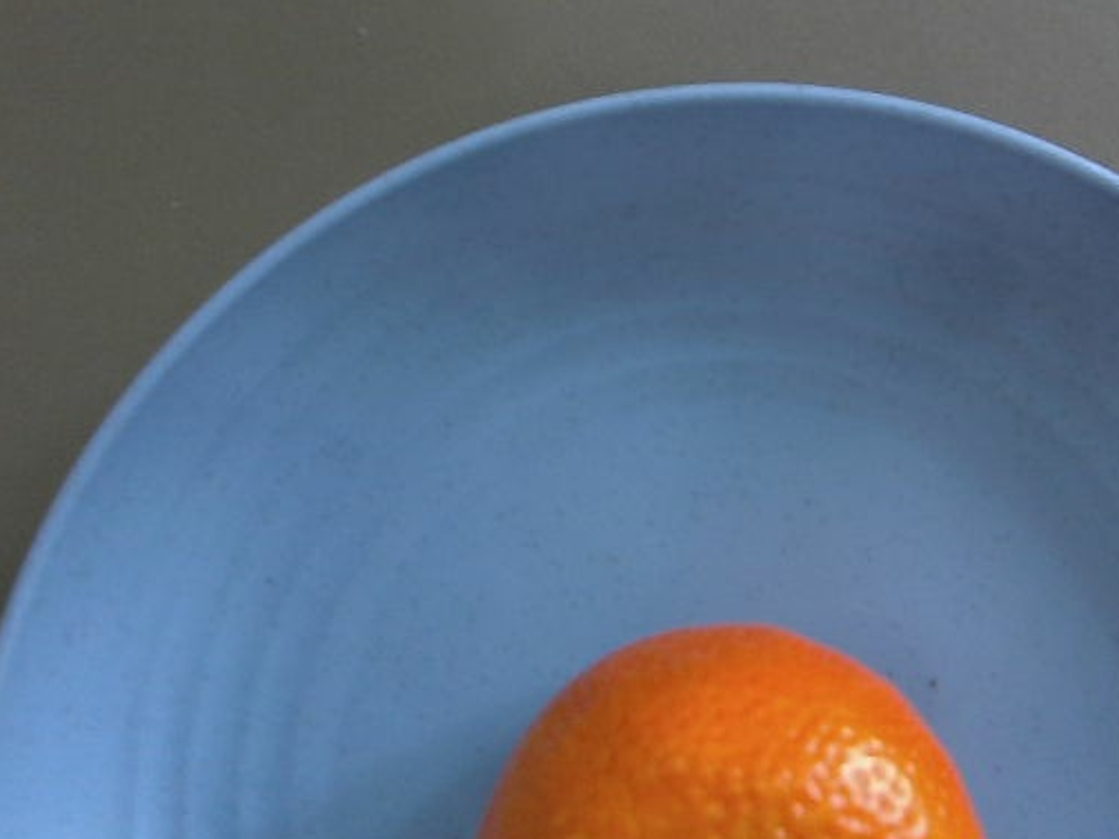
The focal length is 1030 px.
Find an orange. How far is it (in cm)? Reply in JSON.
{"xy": [713, 746], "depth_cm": 12.8}
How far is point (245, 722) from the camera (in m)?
0.169
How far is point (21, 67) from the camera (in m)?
0.193
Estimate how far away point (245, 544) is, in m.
0.166
